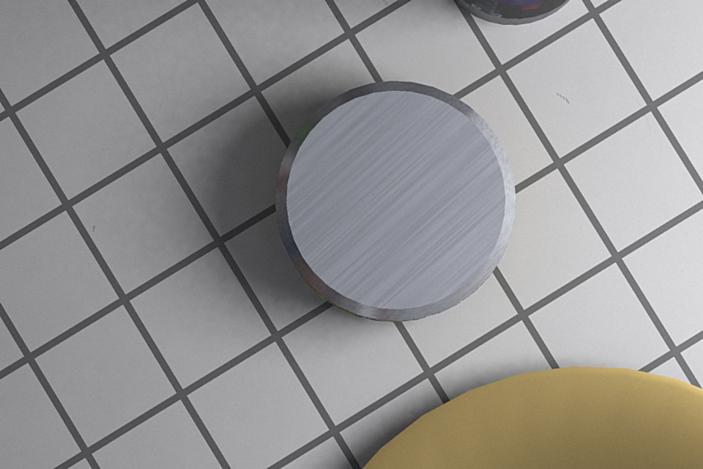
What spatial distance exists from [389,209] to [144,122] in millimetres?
102

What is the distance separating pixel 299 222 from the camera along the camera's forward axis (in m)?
0.716

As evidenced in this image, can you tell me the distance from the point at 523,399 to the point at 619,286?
0.057 m

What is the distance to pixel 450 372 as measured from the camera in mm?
749

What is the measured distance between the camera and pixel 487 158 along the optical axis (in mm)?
718

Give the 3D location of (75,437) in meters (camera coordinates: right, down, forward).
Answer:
(-0.101, 0.074, 0.746)

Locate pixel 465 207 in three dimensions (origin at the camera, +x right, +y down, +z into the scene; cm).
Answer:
(4.0, -0.9, 71.7)

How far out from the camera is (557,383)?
734mm

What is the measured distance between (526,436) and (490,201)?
3.45 inches

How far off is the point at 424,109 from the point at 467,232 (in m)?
0.046

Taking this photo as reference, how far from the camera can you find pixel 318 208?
2.350 feet

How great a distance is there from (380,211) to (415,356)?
63 mm

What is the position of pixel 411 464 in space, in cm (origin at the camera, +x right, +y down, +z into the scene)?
(2.2, 8.3, 73.3)

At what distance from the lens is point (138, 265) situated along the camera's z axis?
750 millimetres

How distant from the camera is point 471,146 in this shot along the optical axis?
718 mm

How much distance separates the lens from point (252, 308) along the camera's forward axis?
749 millimetres

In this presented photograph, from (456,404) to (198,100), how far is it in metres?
0.147

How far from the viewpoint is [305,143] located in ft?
2.354
